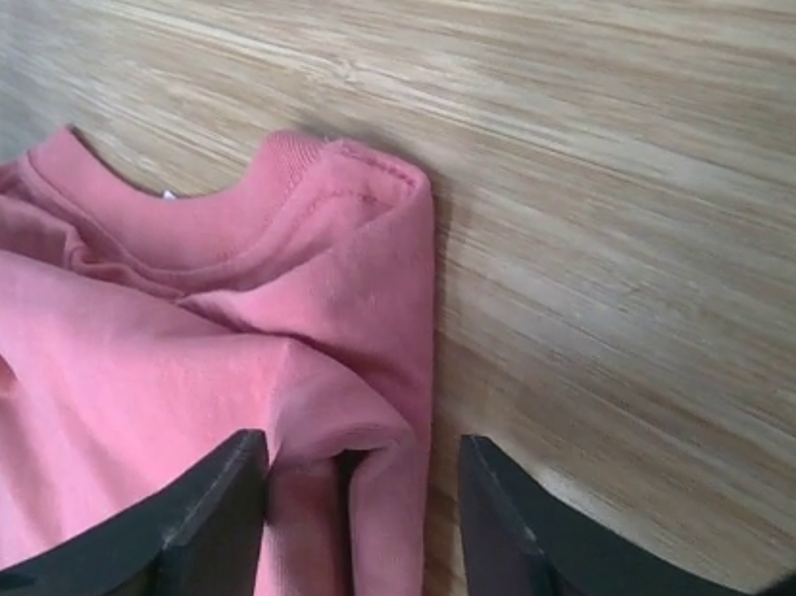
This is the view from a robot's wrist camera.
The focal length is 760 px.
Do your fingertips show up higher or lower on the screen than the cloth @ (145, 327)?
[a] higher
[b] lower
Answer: b
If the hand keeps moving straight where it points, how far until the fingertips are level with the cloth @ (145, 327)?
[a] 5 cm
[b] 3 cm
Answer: a
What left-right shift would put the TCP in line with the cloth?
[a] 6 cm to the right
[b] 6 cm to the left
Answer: b
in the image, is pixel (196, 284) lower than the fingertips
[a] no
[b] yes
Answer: a
